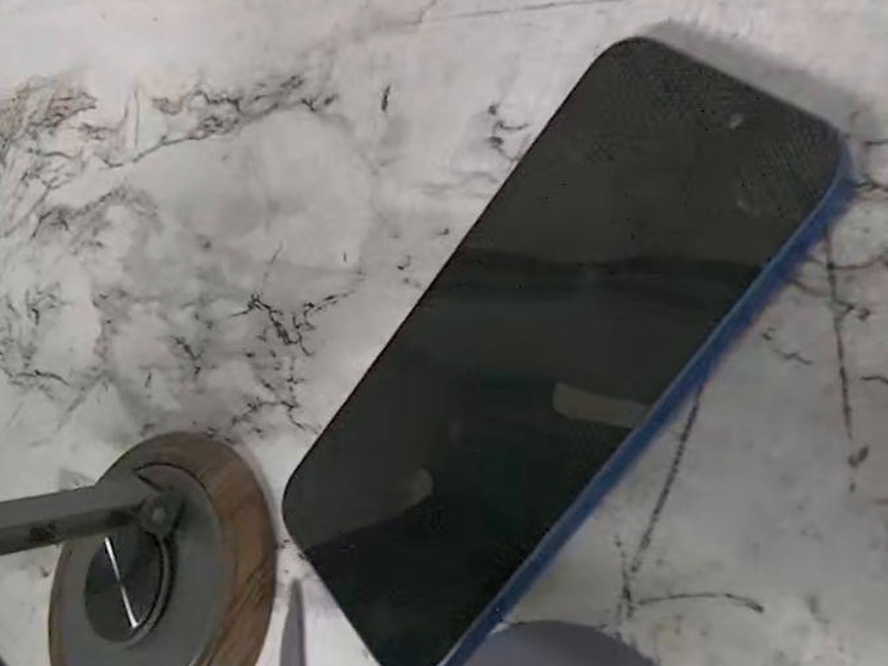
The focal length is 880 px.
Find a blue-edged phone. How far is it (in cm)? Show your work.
Pixel: (675, 187)
Edges: (341, 607), (754, 90)
Size in the image = sqrt((754 - 341)**2 + (607 - 90)**2) = 662 px
Actual size ~ 14.6 cm
Distance from the camera = focal length * actual size / size in the image = 880 * 14.6 / 662 = 19.4 cm
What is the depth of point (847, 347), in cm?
17.6
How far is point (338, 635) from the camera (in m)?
0.232
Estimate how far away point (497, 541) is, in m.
0.203
